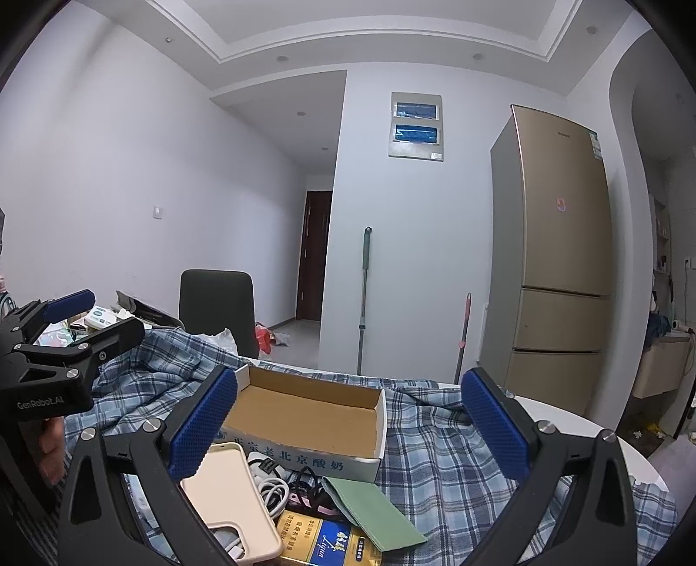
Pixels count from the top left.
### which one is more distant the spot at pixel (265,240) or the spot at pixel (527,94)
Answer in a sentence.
The more distant is the spot at pixel (265,240).

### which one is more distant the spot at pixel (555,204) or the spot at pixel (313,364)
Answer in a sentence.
The more distant is the spot at pixel (313,364).

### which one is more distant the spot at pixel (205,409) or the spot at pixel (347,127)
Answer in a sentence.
The more distant is the spot at pixel (347,127).

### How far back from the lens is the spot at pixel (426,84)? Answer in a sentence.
I'd estimate 1.34 meters.

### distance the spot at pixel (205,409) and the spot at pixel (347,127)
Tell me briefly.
Estimated: 1.77 meters.

